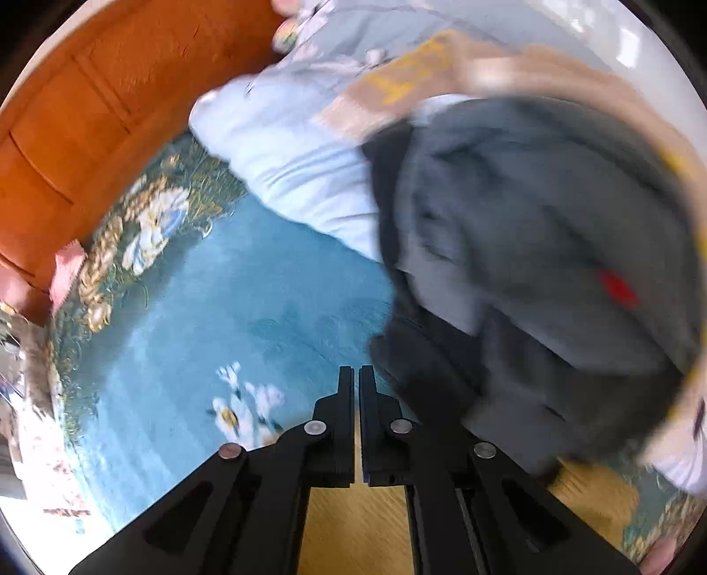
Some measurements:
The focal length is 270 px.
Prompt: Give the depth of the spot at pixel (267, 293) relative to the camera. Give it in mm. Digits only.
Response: 355

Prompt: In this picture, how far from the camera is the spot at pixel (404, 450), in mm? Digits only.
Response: 70

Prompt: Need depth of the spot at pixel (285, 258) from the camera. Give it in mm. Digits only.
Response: 370

